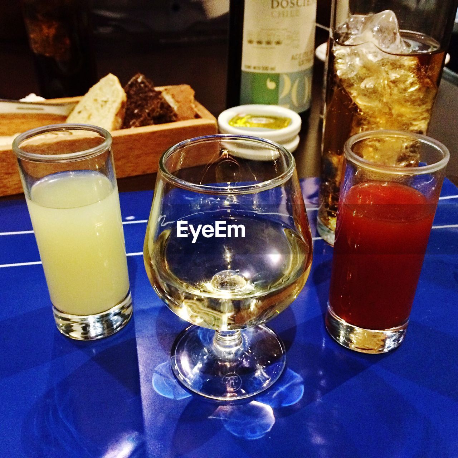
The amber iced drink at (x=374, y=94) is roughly 5.8cm across.
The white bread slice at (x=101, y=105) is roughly 4.2cm across.
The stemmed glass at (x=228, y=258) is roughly 7.5cm across.
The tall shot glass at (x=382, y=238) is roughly 4.1cm across.
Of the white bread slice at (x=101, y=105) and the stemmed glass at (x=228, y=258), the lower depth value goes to the stemmed glass.
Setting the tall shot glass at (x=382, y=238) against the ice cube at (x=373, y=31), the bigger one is the tall shot glass.
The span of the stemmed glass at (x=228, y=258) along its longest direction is 11.9cm.
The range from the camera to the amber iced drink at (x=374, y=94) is 38.6cm.
